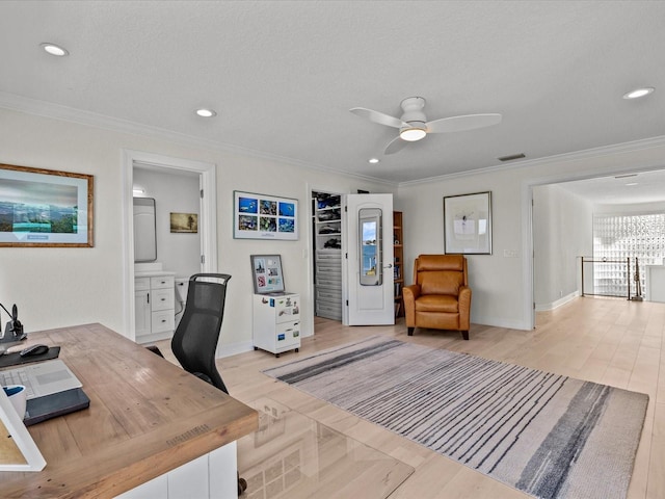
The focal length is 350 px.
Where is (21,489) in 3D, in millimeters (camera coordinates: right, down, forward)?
(-532, 409, 589)

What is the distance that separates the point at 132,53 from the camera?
2.00 metres

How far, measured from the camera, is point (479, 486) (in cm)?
170

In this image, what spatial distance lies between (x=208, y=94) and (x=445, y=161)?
124 inches

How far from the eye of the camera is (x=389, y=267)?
5172mm

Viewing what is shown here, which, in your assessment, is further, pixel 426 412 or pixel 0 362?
pixel 426 412

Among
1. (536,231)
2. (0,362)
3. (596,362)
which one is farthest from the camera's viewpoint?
(536,231)

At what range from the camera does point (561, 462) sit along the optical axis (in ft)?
6.10

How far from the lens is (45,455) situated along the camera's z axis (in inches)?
27.3

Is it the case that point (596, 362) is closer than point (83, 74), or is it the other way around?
point (83, 74)

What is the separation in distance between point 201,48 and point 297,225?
2.68 metres

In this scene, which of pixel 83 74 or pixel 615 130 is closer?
pixel 83 74

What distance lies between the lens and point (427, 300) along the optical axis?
4434mm

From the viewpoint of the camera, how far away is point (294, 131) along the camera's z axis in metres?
3.34

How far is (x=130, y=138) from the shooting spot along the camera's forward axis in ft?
10.2

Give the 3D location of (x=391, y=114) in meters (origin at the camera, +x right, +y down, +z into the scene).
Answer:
(0.49, -1.12, 2.88)

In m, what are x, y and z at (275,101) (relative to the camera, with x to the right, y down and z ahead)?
(-0.44, -1.14, 2.66)

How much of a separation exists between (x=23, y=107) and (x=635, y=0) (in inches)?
151

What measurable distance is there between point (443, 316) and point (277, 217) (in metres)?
2.40

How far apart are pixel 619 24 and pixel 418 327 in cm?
380

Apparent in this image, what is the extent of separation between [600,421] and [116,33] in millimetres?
3694

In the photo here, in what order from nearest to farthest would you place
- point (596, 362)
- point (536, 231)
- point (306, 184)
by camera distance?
point (596, 362)
point (306, 184)
point (536, 231)

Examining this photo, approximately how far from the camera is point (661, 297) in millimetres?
7148
